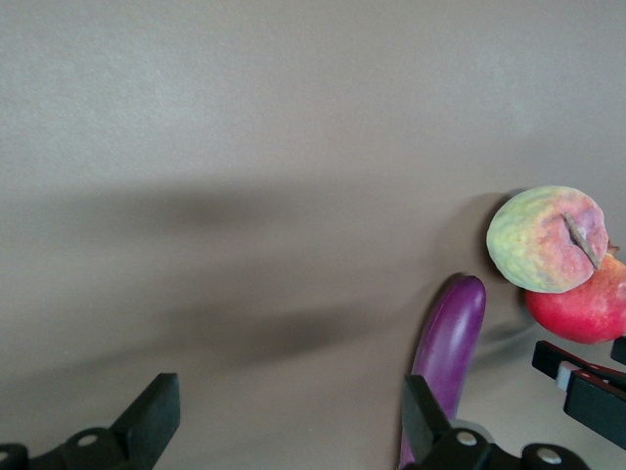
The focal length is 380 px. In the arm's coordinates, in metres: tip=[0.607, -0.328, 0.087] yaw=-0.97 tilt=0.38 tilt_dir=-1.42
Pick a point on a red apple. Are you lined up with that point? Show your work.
Red apple: at (588, 313)
Spot straight below the gripper: (251, 301)
Offset right in the picture ≈ 0.239 m
Offset up in the picture ≈ -0.028 m
Picture right, in the arm's axes = (cos(yaw), sin(yaw)) = (cos(-0.97), sin(-0.97)) = (0.565, -0.825)
Picture up, in the arm's axes = (-sin(yaw), cos(yaw)) = (0.825, 0.565)
Move = offset right × picture right + offset up × picture up = 0.239 × (0.565, -0.825) + (-0.028) × (0.825, 0.565) = (0.112, -0.213) m
Target = tip + move = (0.607, -0.328) + (0.112, -0.213) = (0.719, -0.541) m
Distance to move = √(0.112² + (-0.213)²) = 0.241 m
Lined up (within 0.02 m)? 0.241 ≥ 0.02, so no
